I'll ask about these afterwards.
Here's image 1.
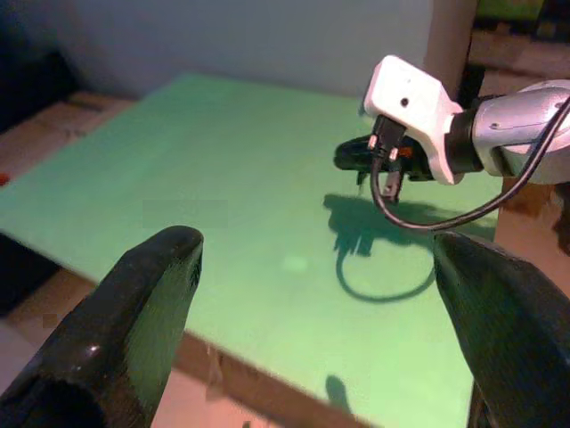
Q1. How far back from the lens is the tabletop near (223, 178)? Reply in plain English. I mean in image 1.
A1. It's roughly 47.4 cm from the lens.

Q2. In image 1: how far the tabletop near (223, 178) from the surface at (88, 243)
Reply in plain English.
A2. approx 17.6 cm

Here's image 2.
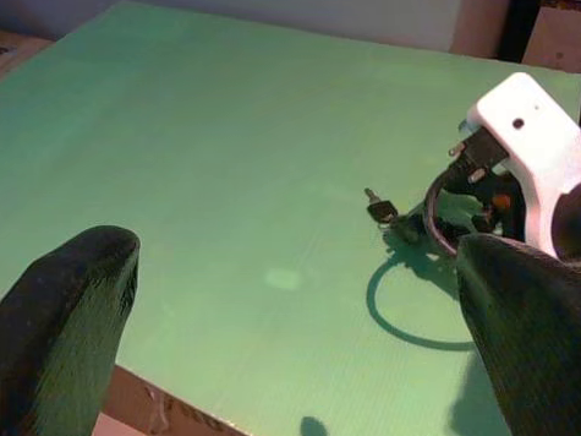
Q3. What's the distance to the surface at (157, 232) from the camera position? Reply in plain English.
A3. The surface at (157, 232) sits about 39.2 cm away.

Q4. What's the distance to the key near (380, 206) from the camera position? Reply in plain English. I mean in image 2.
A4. I'd say 39.8 cm.

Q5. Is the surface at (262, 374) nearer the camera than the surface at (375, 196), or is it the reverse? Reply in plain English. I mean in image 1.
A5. Looks like the surface at (375, 196).

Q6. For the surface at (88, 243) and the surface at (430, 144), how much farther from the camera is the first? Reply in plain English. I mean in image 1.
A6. Around 16.1 cm, I think.

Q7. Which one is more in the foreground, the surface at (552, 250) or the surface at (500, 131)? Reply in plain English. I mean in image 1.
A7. The surface at (500, 131) is closest.

